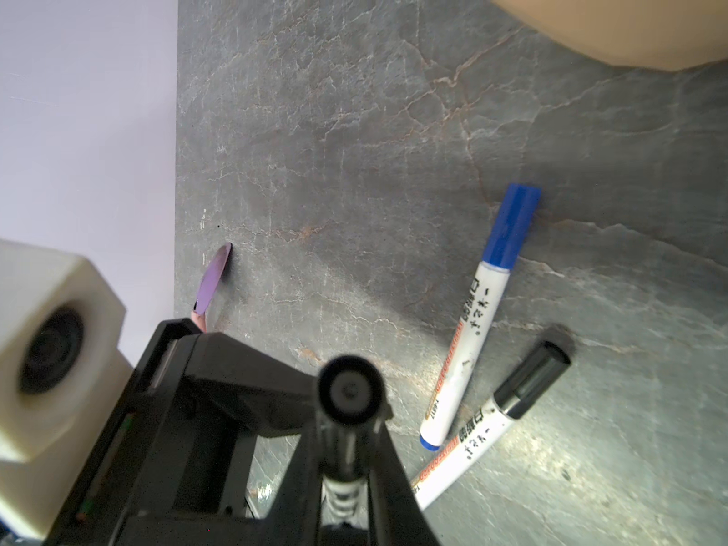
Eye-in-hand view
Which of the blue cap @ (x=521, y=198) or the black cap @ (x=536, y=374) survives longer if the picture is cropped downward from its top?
the black cap
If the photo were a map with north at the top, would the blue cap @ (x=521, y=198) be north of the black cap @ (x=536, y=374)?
yes
